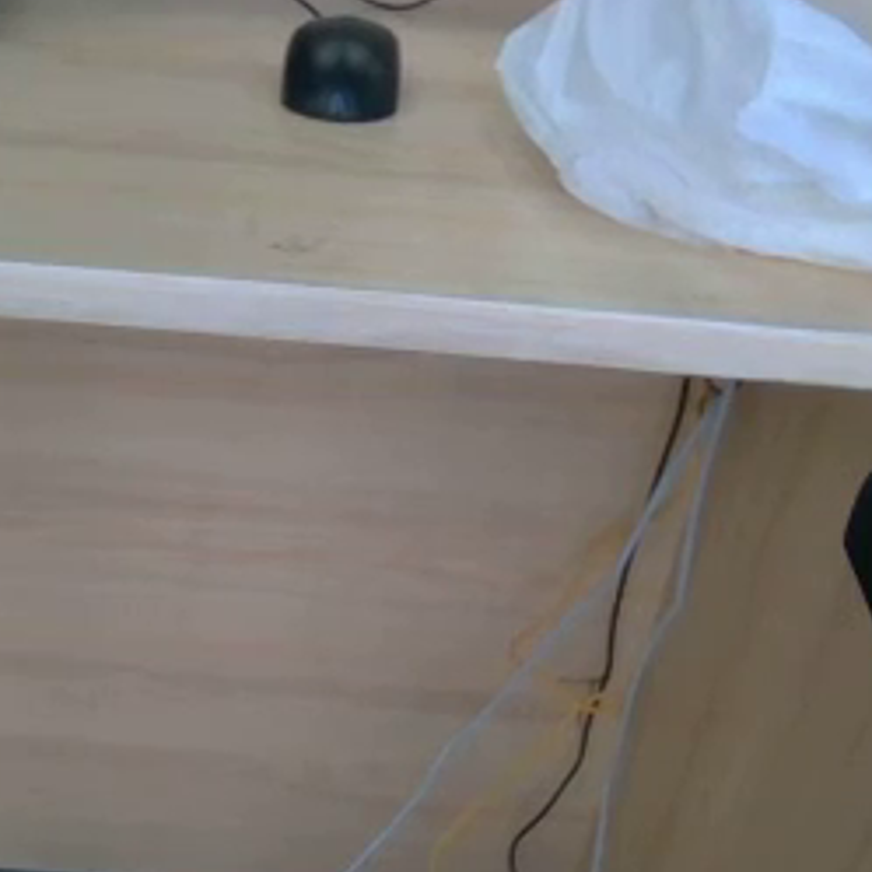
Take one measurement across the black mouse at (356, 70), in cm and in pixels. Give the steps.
Actual size: about 5.1 cm
Opposite edges: (285, 70), (400, 70)
Apparent size = 400 - 285 = 115 px
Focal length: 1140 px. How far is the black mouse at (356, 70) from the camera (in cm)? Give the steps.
Distance = focal length * actual size / apparent size = 1140 * 5.1 / 115 = 50.6 cm
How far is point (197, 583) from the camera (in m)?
1.096
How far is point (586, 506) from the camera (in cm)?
100.5
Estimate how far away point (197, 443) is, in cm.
99.6
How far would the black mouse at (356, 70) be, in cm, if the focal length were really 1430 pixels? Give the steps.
Distance = focal length * actual size / apparent size = 1430 * 5.1 / 115 = 63.4 cm
